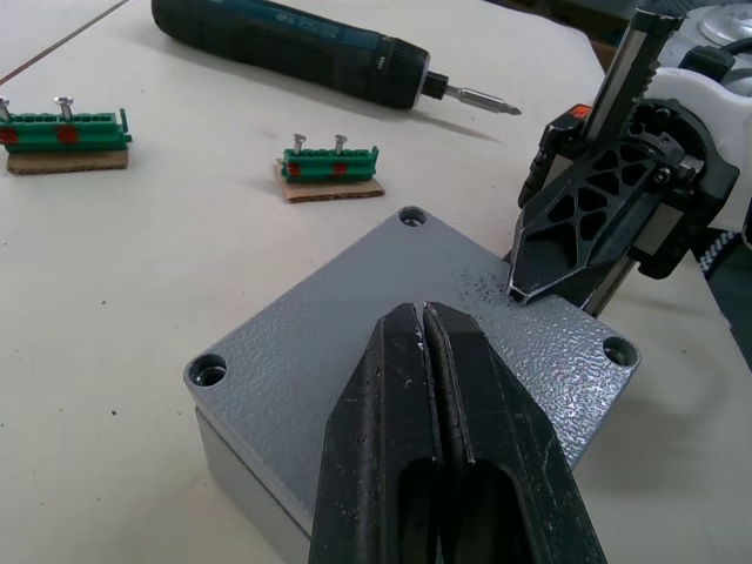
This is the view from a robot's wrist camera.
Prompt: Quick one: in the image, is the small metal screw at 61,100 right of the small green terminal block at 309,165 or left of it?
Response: left

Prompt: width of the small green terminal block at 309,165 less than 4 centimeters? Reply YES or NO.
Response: YES

